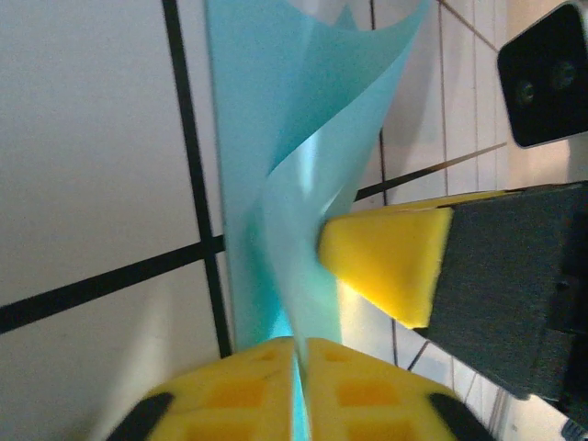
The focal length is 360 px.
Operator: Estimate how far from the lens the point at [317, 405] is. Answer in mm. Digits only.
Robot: 62
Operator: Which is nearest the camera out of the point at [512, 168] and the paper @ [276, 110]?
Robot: paper @ [276, 110]
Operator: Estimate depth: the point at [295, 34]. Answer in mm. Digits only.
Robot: 107
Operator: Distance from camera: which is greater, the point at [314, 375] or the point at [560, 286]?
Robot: point at [560, 286]
